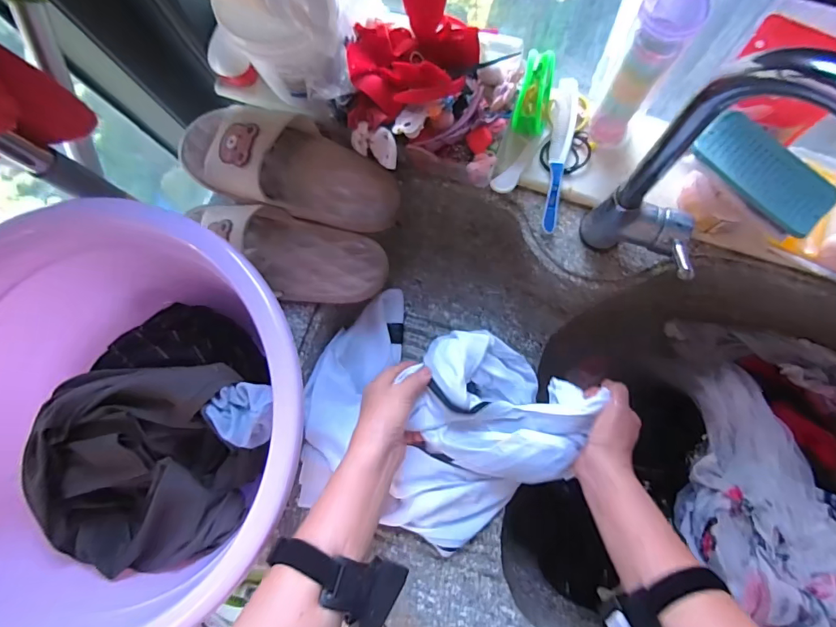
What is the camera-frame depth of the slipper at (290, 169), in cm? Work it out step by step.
Opposite edges: (184, 133), (400, 195)
True size across the view ≈ 25.6 cm
Size in the image = √((400 - 184)² + (195 - 133)²) = 225 px
Focal length ≈ 450 px
Depth = focal length × true size / size in the image = 450 × 25.6 / 225 = 51.2 cm
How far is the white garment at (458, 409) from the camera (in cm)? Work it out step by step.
Opposite edges: (320, 354), (572, 474)
True size across the view ≈ 33.0 cm
Size in the image = √((572 - 320)² + (474 - 354)²) = 279 px
Depth = focal length × true size / size in the image = 450 × 33.0 / 279 = 53.2 cm
